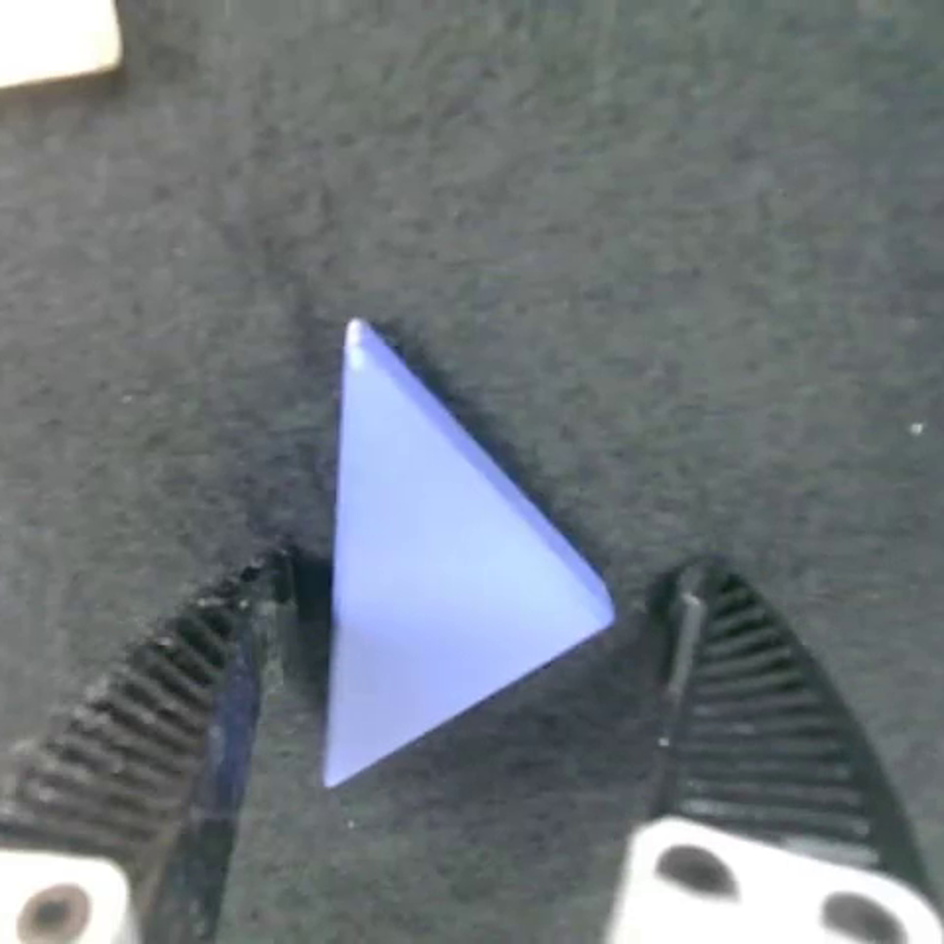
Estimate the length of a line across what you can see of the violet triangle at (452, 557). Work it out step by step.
Actual size ≈ 3.2 cm
Edge pixels: (333, 552), (588, 563)
Size in pixels = √((588 − 333)² + (563 − 552)²) = 255 px
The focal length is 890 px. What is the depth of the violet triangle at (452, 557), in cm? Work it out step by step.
Depth = focal length × actual size ÷ size in pixels = 890 × 3.2 ÷ 255 = 11.2 cm
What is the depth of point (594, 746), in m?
0.13
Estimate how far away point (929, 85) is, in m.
0.09
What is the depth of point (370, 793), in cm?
13.7
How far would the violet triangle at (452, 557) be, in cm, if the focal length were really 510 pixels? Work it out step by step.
Depth = focal length × actual size ÷ size in pixels = 510 × 3.2 ÷ 255 = 6.4 cm
